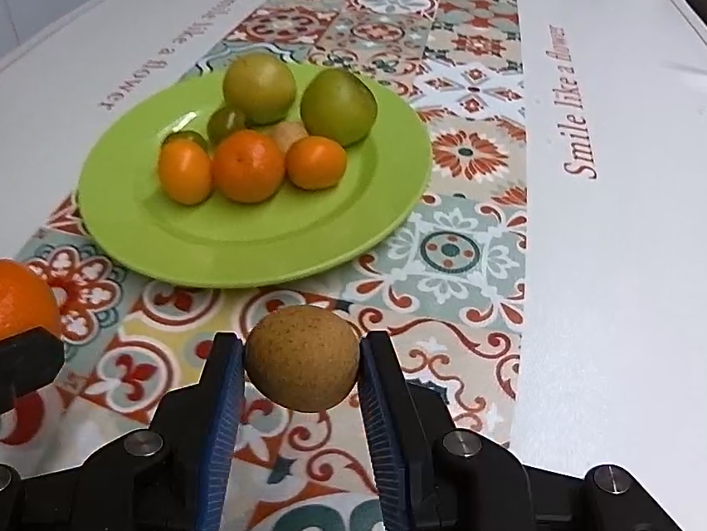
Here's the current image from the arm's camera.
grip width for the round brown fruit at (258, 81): 5.0 cm
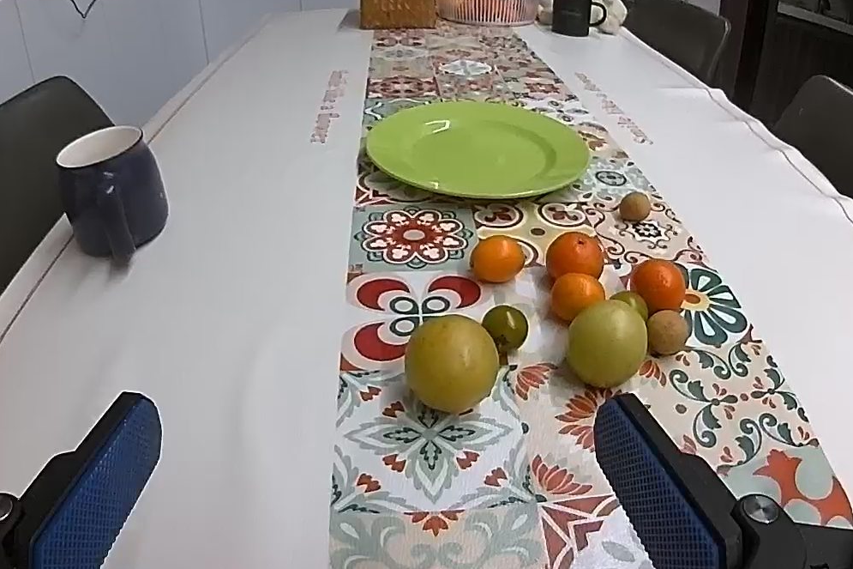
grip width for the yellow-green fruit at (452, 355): 4.7 cm
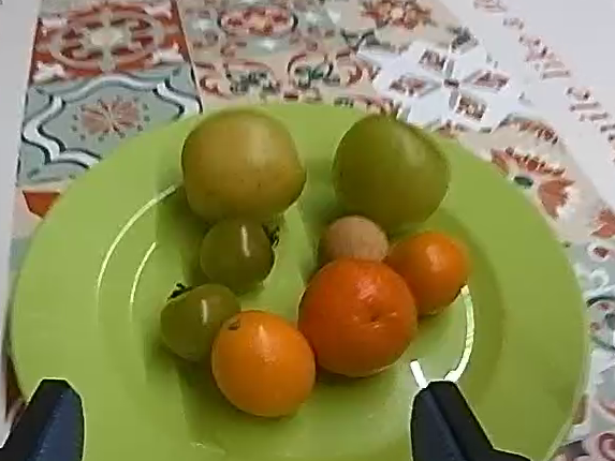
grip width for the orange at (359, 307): 3.8 cm
